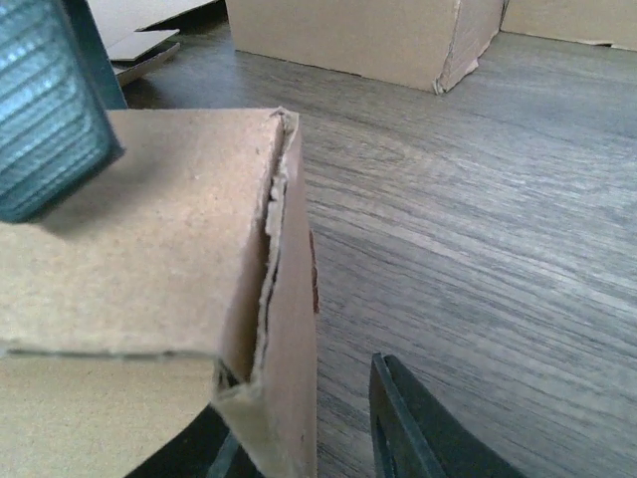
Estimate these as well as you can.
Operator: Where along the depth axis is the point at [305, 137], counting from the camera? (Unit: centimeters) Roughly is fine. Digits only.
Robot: 23
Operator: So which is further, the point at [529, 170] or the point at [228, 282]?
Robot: point at [529, 170]
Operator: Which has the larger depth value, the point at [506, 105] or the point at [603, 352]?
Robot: point at [506, 105]
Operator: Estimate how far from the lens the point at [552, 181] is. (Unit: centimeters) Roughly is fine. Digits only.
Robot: 20
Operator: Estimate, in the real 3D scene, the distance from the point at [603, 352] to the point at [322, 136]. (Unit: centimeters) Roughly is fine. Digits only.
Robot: 17
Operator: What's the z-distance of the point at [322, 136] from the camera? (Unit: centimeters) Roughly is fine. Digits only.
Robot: 23
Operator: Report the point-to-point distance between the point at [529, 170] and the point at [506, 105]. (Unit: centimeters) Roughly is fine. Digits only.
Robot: 7
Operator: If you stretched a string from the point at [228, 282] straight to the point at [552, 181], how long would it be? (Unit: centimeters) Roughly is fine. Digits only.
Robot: 20
